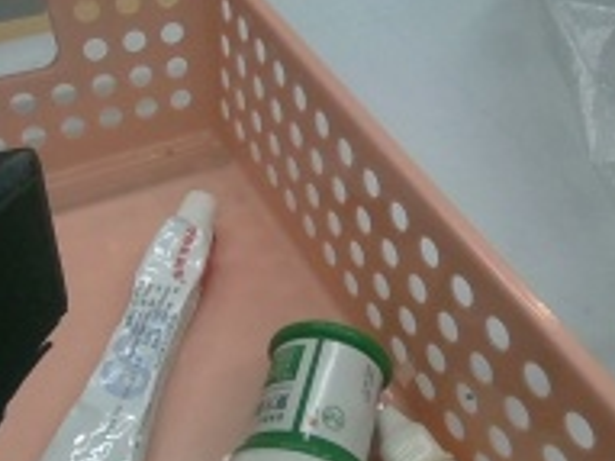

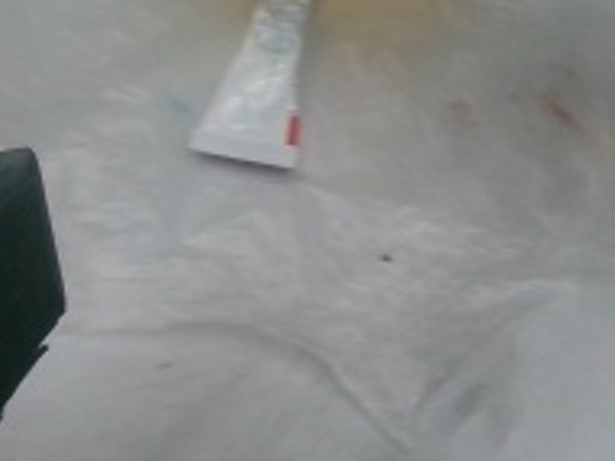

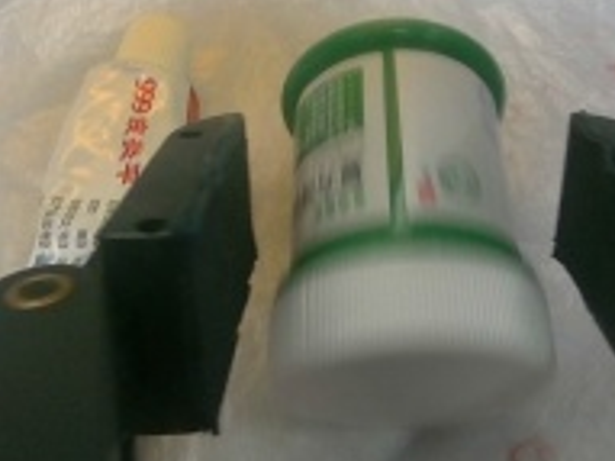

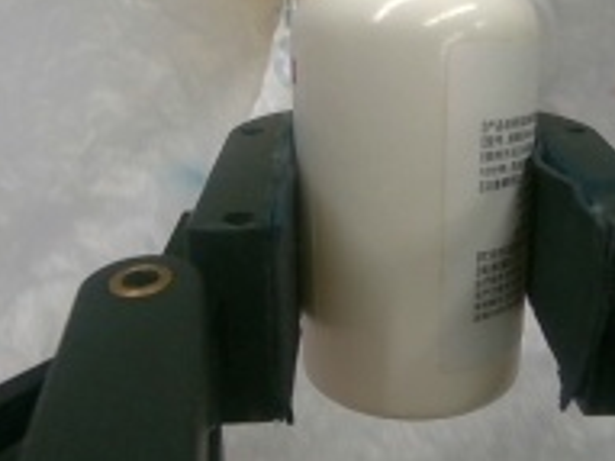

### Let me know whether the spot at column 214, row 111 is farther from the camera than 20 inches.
Nope.

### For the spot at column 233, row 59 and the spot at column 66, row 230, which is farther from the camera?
The spot at column 233, row 59.

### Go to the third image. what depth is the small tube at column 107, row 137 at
About 4.9 inches.

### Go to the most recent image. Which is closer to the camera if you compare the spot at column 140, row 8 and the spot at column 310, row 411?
The spot at column 310, row 411.

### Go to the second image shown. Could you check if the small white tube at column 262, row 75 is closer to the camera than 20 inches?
Yep.

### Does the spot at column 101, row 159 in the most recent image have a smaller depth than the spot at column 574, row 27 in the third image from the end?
Yep.

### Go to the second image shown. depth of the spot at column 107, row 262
About 7.9 inches.

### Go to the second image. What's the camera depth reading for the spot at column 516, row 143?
About 10.2 inches.

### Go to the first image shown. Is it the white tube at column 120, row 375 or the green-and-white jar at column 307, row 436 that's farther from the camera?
The white tube.

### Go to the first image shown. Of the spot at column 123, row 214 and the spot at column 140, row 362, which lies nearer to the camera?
The spot at column 140, row 362.

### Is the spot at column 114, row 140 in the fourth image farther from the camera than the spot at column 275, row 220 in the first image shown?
Nope.

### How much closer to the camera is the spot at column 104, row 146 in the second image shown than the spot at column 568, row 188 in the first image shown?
3.1 inches.

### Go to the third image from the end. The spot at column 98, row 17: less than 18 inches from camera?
Yep.

